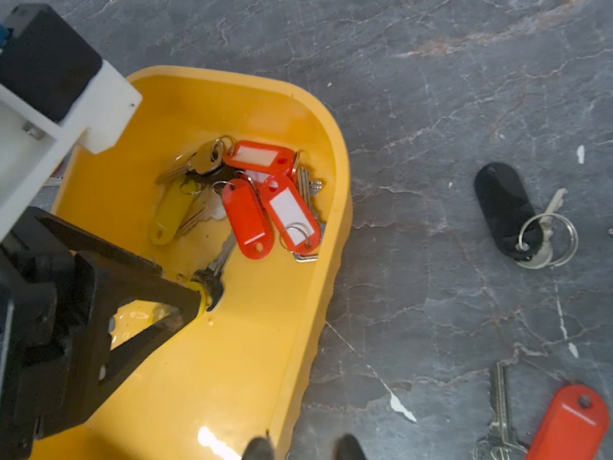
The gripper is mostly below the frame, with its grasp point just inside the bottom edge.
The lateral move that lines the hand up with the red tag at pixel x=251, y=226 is 3.3 centimetres left.
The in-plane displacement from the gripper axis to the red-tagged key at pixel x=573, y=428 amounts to 12.1 centimetres right and 6.4 centimetres down.
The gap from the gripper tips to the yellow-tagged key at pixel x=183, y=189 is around 20.2 centimetres.
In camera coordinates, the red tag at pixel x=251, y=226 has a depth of 23.4 centimetres.
